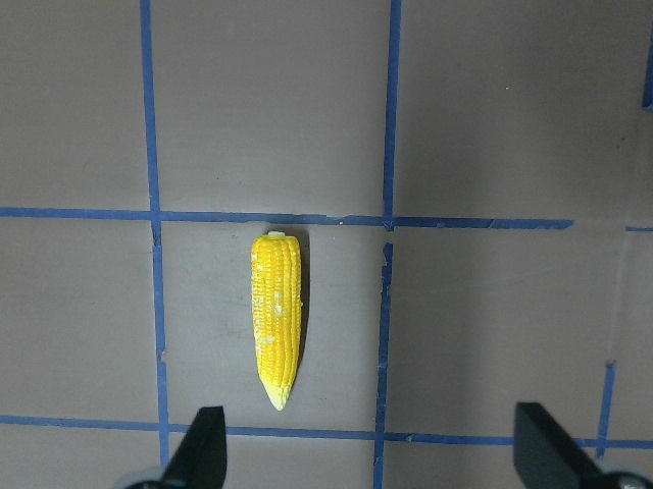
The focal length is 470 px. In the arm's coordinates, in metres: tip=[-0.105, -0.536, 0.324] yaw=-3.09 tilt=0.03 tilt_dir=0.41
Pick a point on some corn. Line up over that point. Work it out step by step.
Corn: pixel (275, 252)
Where the gripper would land: (353, 262)
Offset right in the picture ≈ -0.072 m
Offset up in the picture ≈ 0.019 m
Picture right, in the arm's axes = (cos(yaw), sin(yaw)) = (cos(-3.09), sin(-3.09)) = (-0.999, -0.052)
Picture up, in the arm's axes = (-sin(yaw), cos(yaw)) = (0.052, -0.999)
Move = offset right · picture right + offset up · picture up = -0.072 · (-0.999, -0.052) + 0.019 · (0.052, -0.999) = (0.073, -0.015) m
New position = tip + move = (-0.105, -0.536) + (0.073, -0.015) = (-0.032, -0.551) m
Length of the move = √(0.073² + (-0.015)²) = 0.075 m
Already lined up (within 0.02 m)? 0.075 ≥ 0.02, so no
